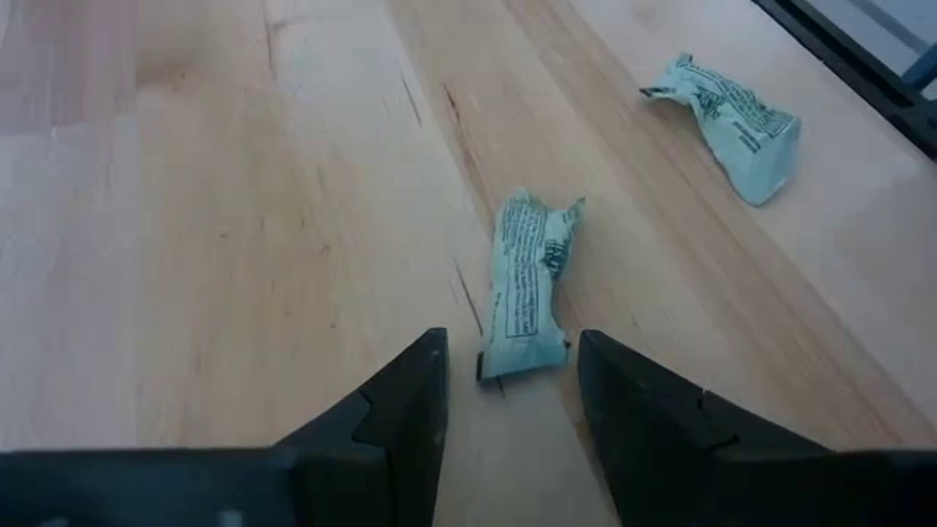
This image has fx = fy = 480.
**Question:** How far from the tips of my gripper is the pale green Stevia packet located at (532, 248)?
A) 44 millimetres
B) 13 millimetres
C) 79 millimetres
D) 24 millimetres
**Answer:** D) 24 millimetres

